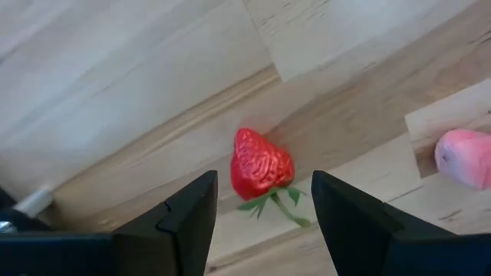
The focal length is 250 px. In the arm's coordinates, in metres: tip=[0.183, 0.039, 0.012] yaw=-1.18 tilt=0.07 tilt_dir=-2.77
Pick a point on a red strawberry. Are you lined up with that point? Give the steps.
Red strawberry: at (261, 165)
Spot straight below the gripper: (270, 183)
Offset right in the picture ≈ -0.004 m
Offset up in the picture ≈ 0.009 m
Picture right, in the arm's axes = (cos(yaw), sin(yaw)) = (cos(-1.18), sin(-1.18)) = (0.381, -0.925)
Picture up, in the arm's axes = (-sin(yaw), cos(yaw)) = (0.925, 0.381)
Move = offset right · picture right + offset up · picture up = -0.004 · (0.381, -0.925) + 0.009 · (0.925, 0.381) = (0.007, 0.007) m
Goal = tip + move = (0.183, 0.039) + (0.007, 0.007) = (0.190, 0.046) m
Length of the move = √(0.007² + 0.007²) = 0.010 m
Lined up (within 0.02 m)? 0.010 < 0.02, so yes
